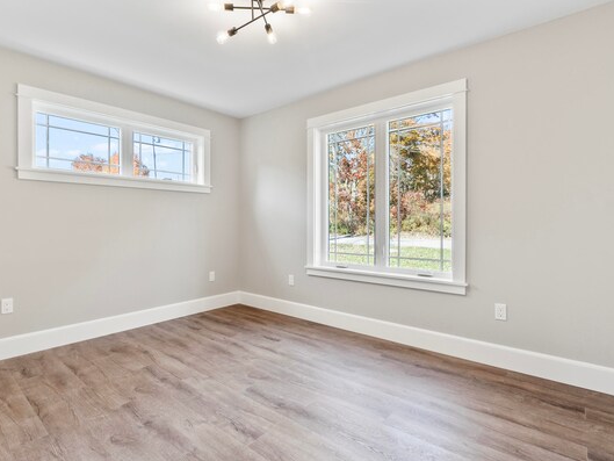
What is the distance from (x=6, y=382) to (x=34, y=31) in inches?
98.7

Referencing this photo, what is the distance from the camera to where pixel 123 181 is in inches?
129

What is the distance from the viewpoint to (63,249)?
9.48ft

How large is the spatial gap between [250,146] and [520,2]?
10.1 feet

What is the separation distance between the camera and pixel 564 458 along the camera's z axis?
162 cm

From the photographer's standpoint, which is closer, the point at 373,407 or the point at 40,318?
the point at 373,407

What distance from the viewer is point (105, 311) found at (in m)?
3.18

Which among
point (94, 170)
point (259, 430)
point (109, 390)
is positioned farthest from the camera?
point (94, 170)

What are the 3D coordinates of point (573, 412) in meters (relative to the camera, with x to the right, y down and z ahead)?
(1.52, 1.04, 2.00)

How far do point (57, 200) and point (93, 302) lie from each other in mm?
1002

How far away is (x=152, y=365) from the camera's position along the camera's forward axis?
2532 mm

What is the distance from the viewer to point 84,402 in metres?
1.98

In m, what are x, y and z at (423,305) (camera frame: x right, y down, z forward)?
(1.00, 0.66, 2.97)

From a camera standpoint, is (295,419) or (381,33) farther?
(381,33)

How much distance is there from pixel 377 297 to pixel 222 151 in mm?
2653

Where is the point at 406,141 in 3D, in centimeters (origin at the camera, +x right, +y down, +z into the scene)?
(92, -84, 316)

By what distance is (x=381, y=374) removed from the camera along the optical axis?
245cm

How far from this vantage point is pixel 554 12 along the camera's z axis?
7.55 ft

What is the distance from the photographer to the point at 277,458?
1563 millimetres

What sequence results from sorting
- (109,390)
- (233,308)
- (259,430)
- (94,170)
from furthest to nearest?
(233,308) > (94,170) > (109,390) > (259,430)

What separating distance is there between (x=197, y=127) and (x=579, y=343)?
13.4ft

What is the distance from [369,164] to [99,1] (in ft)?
8.22
